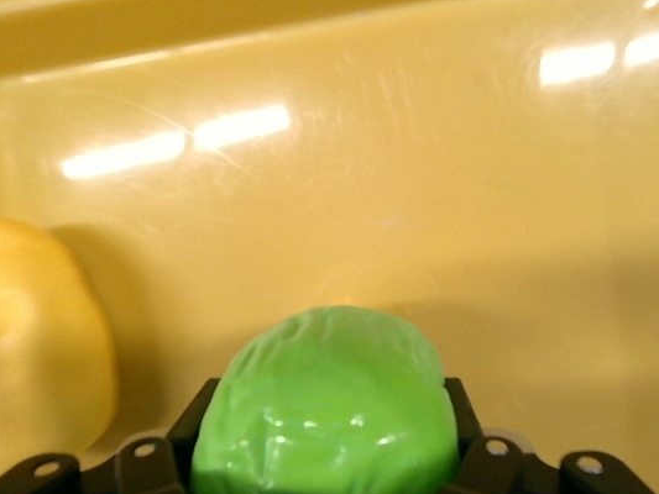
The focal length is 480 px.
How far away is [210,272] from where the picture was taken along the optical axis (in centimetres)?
19.0

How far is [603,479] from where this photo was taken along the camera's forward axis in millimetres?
96

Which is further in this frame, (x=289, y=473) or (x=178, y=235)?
(x=178, y=235)

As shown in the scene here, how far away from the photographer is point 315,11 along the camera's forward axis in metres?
0.174

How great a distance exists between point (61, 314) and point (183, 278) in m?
0.045

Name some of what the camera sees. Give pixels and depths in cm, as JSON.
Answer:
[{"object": "green apple", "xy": [325, 421], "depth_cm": 10.3}, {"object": "tray floor", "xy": [451, 185], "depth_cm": 17.7}]

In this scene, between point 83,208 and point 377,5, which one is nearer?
point 377,5

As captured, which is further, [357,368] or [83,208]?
[83,208]

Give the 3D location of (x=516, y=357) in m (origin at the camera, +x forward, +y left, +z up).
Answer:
(0.180, -0.071, -0.042)

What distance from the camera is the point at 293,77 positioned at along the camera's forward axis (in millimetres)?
180

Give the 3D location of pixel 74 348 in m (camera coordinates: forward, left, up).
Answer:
(0.161, 0.083, -0.033)

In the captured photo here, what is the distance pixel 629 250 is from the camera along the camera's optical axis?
17.1 cm

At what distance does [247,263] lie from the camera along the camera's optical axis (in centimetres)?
18.8

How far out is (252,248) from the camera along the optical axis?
0.188m

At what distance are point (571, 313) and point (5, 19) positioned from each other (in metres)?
0.228

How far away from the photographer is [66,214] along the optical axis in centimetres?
19.5

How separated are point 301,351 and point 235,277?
0.265 feet

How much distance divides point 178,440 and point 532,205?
0.459 feet
